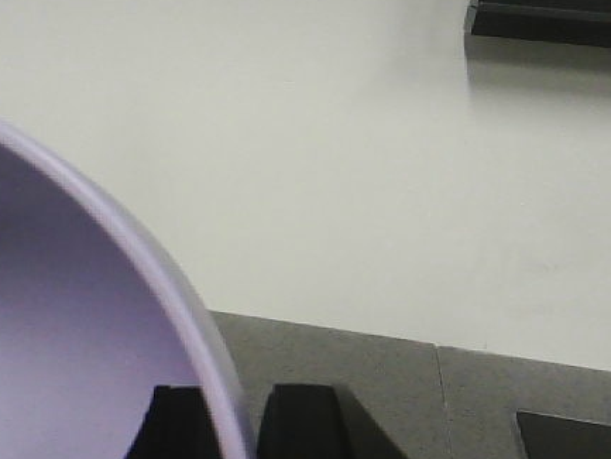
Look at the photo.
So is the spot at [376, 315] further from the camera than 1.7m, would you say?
no
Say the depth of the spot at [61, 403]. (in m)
Around 0.147m.
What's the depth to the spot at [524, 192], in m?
Maybe 0.657m.
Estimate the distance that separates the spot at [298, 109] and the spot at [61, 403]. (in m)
0.529m
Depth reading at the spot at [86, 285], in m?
Maybe 0.137m.
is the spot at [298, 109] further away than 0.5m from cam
yes
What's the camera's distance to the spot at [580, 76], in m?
Depth: 0.620m.
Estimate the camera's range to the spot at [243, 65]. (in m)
Depth: 0.645m.
